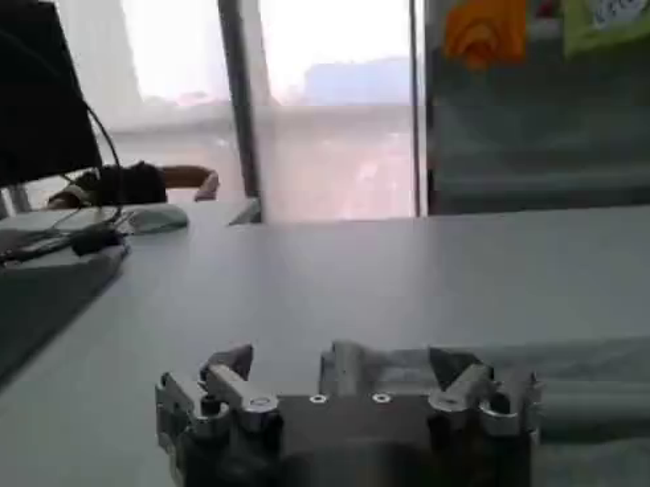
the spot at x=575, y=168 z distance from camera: 115.2 centimetres
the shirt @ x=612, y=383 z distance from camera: 27.4 centimetres
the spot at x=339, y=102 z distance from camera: 171.3 centimetres
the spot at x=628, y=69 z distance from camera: 133.8 centimetres
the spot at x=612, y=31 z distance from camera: 98.4 centimetres
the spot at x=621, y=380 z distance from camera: 27.4 centimetres
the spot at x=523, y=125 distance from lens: 142.9 centimetres
